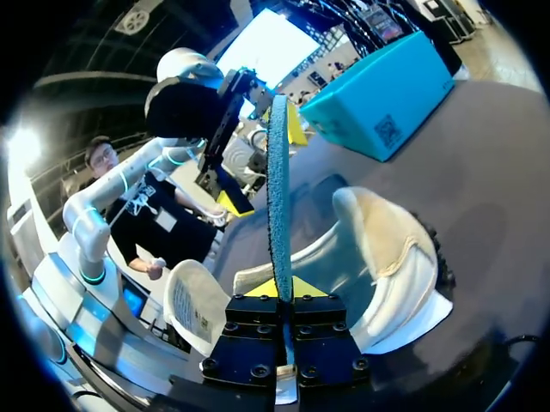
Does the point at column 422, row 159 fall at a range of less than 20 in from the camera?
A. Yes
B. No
A.
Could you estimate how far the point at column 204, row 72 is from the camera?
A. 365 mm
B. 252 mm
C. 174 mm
C.
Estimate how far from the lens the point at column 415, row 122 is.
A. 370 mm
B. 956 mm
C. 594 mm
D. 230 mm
D.
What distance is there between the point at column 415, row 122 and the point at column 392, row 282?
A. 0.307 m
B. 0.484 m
A.
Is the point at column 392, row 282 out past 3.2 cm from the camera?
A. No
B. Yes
B.
